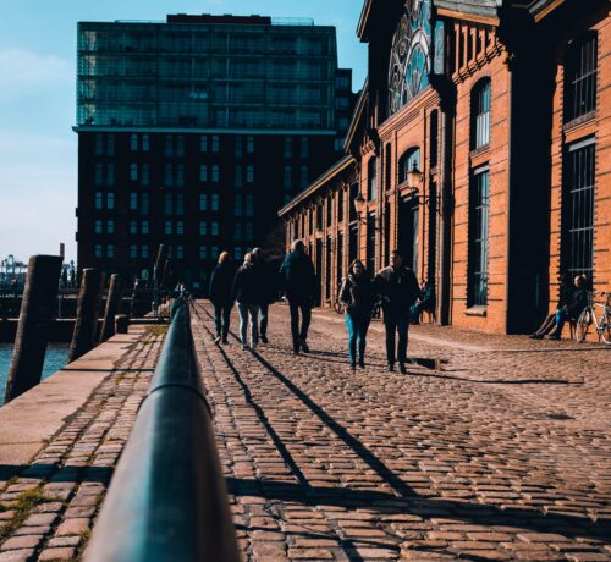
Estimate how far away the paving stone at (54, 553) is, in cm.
330.9
